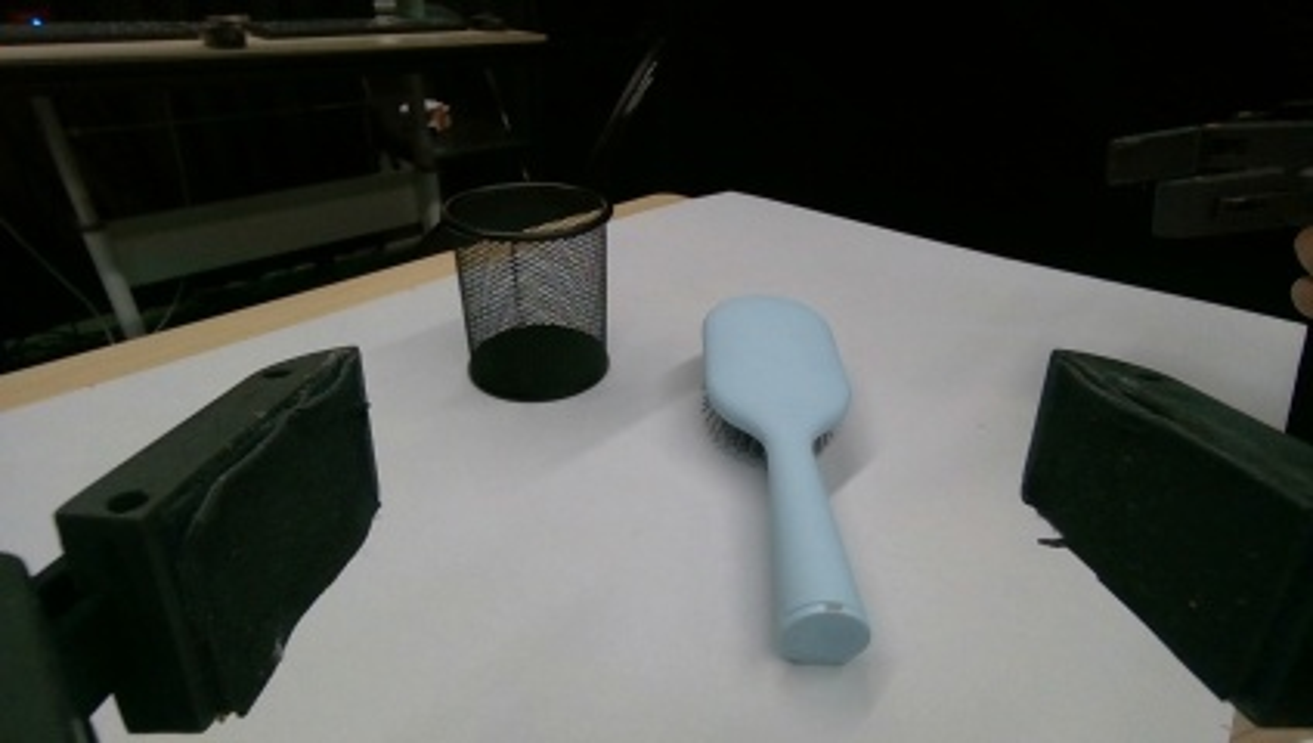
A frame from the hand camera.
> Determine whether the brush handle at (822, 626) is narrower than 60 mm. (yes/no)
Yes
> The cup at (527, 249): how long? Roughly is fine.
around 124 mm
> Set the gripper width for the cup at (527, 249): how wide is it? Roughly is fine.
The cup at (527, 249): about 74 mm.
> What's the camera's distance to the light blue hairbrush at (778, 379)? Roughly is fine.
It's 326 mm away.
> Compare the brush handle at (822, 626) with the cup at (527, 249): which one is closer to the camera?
The brush handle is closer to the camera.
